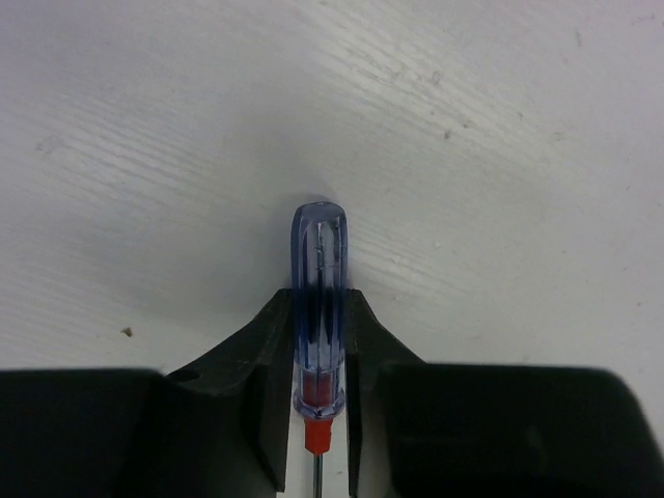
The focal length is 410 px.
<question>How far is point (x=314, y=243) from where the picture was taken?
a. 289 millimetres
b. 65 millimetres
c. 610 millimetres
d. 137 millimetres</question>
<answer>d</answer>
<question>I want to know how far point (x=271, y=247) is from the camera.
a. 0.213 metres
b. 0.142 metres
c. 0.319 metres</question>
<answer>b</answer>
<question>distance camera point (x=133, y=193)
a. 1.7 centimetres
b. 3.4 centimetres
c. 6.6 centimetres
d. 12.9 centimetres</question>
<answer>d</answer>
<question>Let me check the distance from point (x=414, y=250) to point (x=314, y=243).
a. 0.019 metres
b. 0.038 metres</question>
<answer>b</answer>
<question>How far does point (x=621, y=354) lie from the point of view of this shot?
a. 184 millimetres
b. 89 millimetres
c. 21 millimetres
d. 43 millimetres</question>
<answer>a</answer>
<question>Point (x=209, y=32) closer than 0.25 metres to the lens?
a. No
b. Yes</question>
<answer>b</answer>
